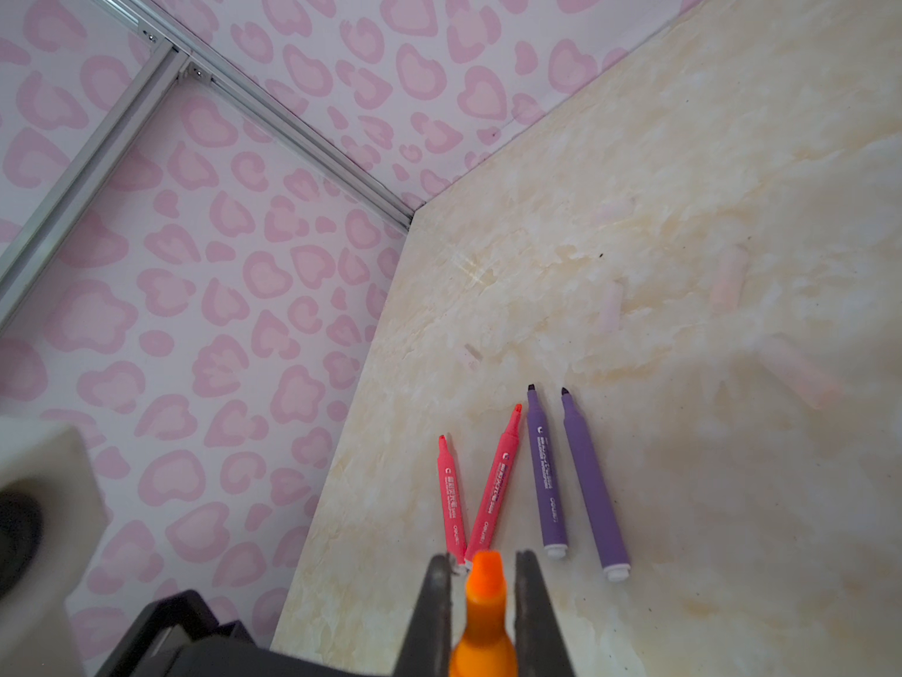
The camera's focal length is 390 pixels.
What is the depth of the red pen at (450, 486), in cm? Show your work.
Real span ≈ 11.1 cm
Edge pixels: (445, 436), (458, 565)
Span in the image = sqrt((458 - 445)^2 + (565 - 436)^2) = 130 px
Distance = focal length * real span / span in the image = 390 * 11.1 / 130 = 33.3 cm
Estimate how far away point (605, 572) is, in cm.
22.4
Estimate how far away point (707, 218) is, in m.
0.28
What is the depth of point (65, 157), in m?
0.49
